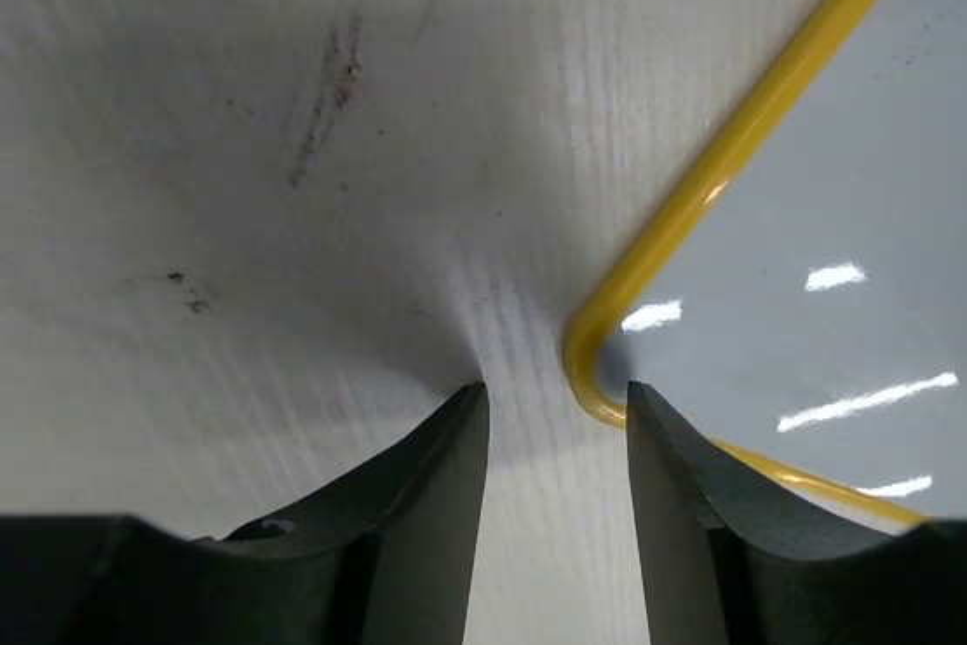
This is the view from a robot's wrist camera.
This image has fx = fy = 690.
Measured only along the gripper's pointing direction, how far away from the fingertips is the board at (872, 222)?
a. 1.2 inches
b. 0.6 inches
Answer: a. 1.2 inches
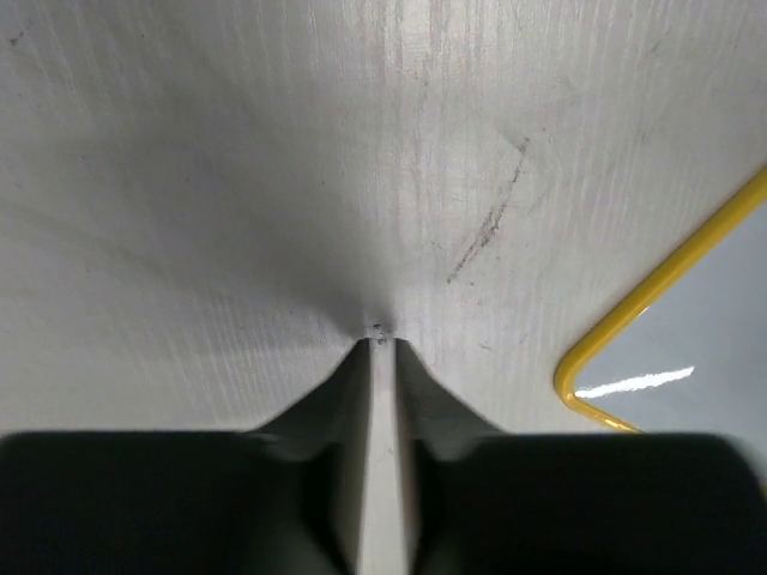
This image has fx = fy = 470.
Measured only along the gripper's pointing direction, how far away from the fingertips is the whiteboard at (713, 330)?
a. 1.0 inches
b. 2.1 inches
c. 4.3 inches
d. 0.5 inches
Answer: a. 1.0 inches
